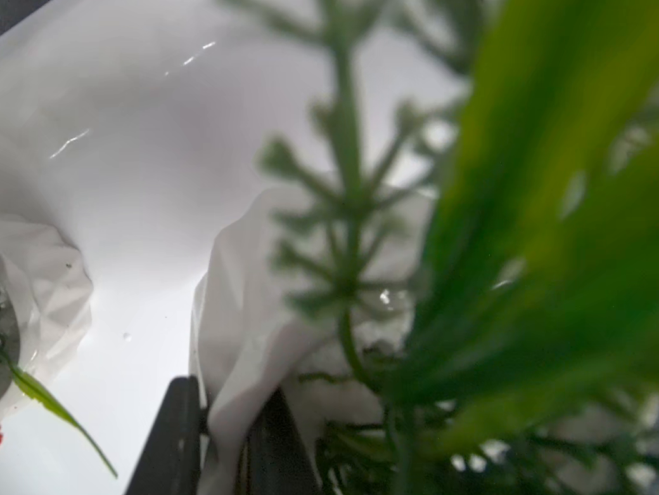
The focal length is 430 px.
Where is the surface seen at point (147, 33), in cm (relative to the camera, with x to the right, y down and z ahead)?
(-9.2, -10.2, 20.6)

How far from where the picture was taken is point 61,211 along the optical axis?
0.210m

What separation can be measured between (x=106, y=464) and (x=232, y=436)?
0.182 meters

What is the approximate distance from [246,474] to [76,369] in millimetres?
181

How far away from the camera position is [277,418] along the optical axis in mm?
79

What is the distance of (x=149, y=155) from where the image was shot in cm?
22.5

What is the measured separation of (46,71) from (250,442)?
207mm

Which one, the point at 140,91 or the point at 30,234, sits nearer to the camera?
the point at 30,234

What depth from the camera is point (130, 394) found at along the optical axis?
21.5cm

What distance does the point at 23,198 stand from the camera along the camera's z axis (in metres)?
0.202

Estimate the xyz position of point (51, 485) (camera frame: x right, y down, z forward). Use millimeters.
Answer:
(-150, 123, 197)

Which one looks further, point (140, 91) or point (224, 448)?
point (140, 91)

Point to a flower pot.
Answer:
[244,299]

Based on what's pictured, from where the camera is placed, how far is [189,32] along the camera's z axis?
0.217 meters

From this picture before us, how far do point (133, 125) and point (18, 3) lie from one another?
0.365 ft

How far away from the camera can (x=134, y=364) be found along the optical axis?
0.218 m

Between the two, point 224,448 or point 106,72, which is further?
point 106,72

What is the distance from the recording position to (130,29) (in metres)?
0.200
